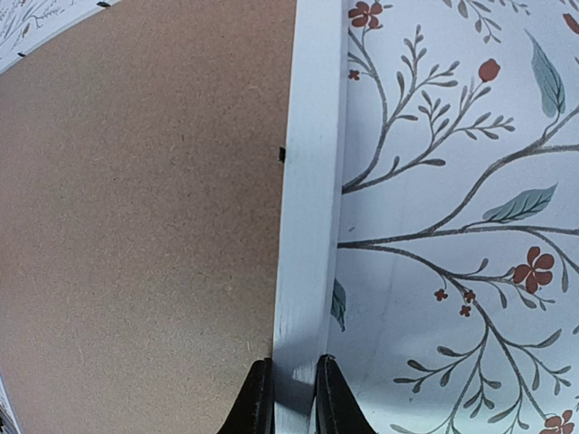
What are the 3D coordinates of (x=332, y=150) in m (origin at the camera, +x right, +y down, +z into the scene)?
(0.013, -0.020, 0.094)

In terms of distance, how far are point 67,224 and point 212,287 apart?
0.095 meters

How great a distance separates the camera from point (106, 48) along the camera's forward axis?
125mm

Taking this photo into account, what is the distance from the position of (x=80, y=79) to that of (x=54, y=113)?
2.9cm

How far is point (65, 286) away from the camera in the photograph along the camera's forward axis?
0.137m

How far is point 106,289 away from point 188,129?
85 millimetres

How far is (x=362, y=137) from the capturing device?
0.096m

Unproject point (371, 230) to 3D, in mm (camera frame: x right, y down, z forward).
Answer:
(25, 5, 96)

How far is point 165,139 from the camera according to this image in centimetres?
11.4

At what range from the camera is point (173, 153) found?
0.372 ft

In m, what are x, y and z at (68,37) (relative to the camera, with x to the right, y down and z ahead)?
(-0.139, -0.111, 0.135)

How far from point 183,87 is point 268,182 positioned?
0.055m

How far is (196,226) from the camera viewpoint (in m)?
0.111

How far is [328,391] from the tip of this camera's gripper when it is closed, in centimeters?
2.5

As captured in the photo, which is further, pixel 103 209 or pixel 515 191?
pixel 103 209

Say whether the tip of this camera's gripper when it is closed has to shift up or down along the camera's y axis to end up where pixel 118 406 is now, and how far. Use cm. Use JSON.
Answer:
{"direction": "down", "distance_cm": 5.5}

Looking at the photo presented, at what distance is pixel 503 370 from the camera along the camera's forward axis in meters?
0.082

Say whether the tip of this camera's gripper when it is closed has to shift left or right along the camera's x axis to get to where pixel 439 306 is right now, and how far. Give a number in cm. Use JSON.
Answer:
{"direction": "right", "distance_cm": 4.7}

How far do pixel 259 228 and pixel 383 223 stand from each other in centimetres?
4.1

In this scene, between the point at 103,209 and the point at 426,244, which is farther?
the point at 103,209

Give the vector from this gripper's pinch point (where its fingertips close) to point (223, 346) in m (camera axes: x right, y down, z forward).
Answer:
(-0.027, -0.002, 0.016)

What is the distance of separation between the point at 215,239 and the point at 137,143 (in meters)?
0.055

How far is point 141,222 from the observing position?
0.118 m

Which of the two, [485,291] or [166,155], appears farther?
[166,155]

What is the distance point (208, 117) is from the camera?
0.358ft
